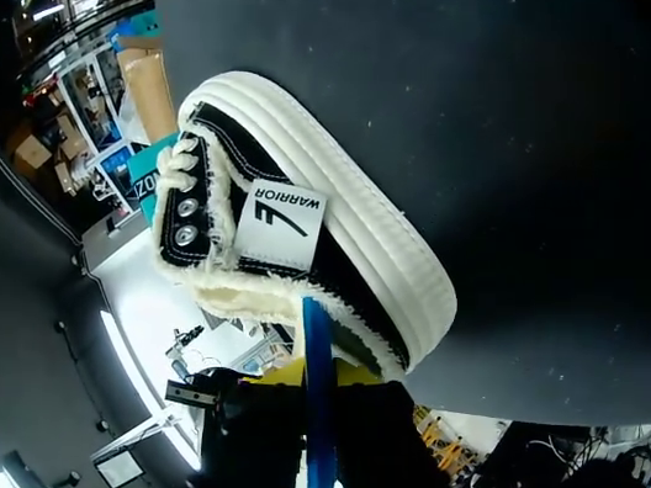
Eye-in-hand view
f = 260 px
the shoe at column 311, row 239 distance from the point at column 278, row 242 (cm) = 1.5
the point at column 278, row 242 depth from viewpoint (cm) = 11.5
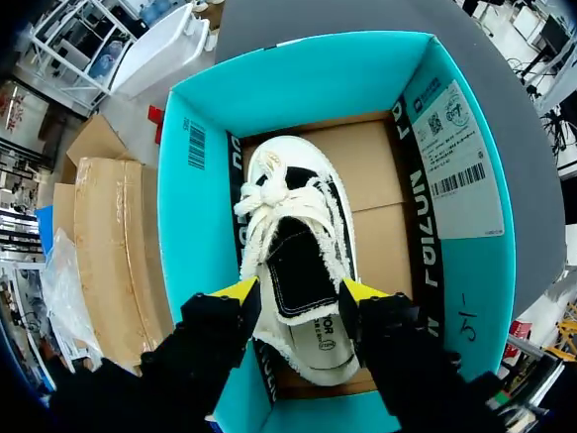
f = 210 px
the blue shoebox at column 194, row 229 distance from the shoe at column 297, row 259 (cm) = 7.9
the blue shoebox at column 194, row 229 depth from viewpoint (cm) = 14.5
